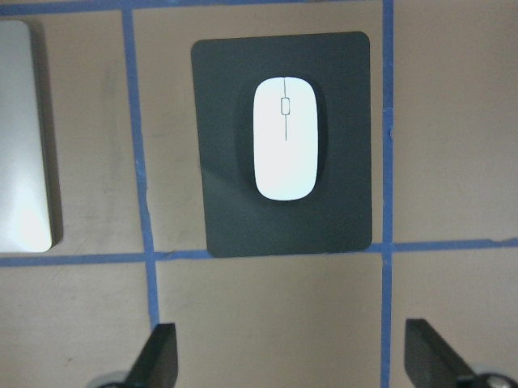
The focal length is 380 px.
- Determine the vertical component, in the gripper camera image, of the mouse at (285,101)'s offset from the gripper's pointing line. In cm, please.
= 12.0 up
- Suppose you drive the end effector forward by 24 cm. Would you still come up short of the mouse at (285,101)?
= nope
